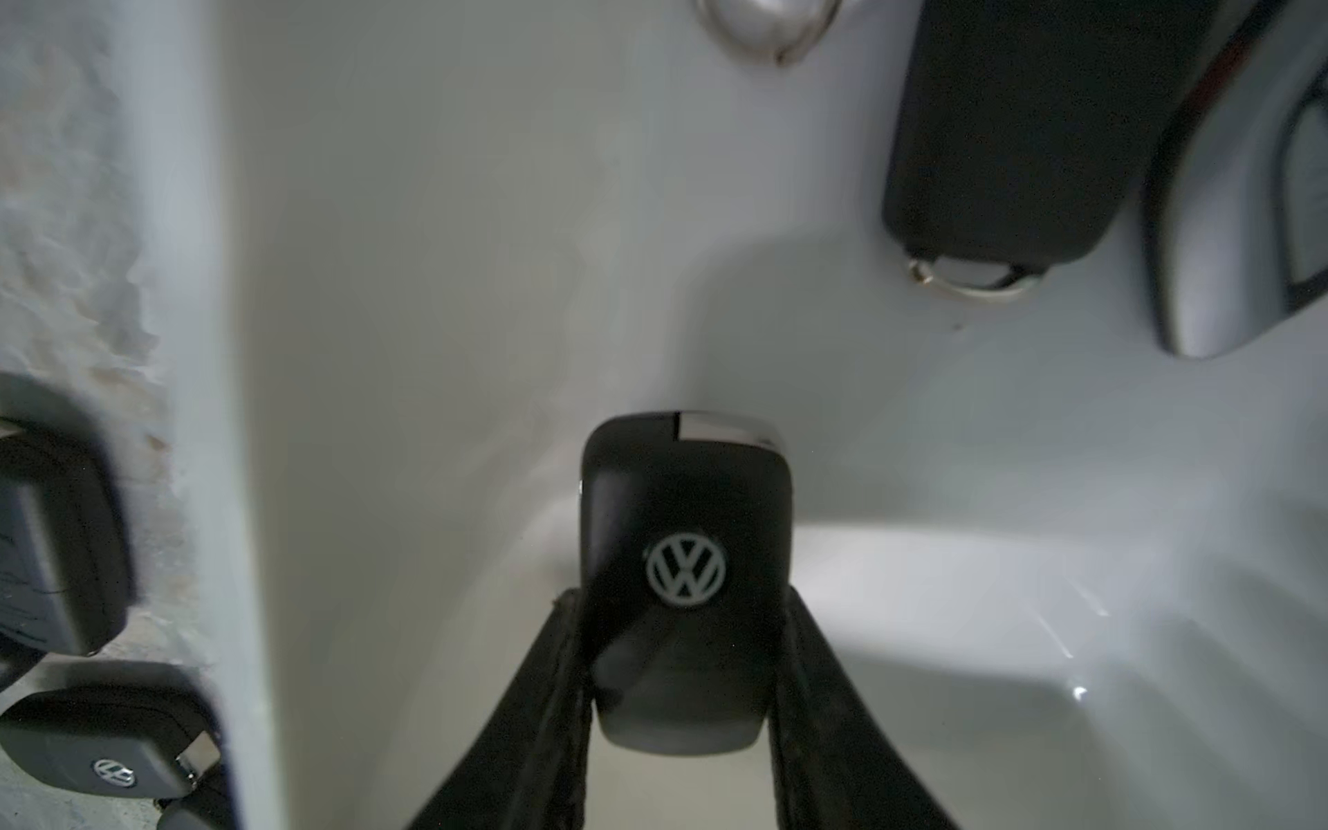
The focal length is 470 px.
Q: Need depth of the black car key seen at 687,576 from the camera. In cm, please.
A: Around 8 centimeters.
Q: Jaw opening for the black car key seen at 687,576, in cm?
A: Just about 3 centimeters.
